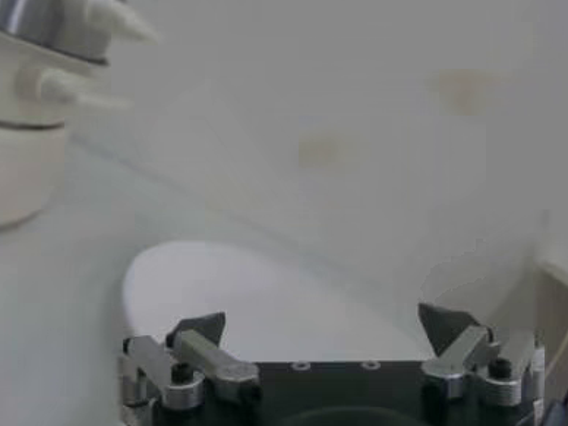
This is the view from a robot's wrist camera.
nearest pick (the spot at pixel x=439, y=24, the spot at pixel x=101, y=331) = The spot at pixel x=101, y=331.
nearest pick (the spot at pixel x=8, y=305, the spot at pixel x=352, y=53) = The spot at pixel x=8, y=305.
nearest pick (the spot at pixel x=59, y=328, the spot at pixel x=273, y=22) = The spot at pixel x=59, y=328.
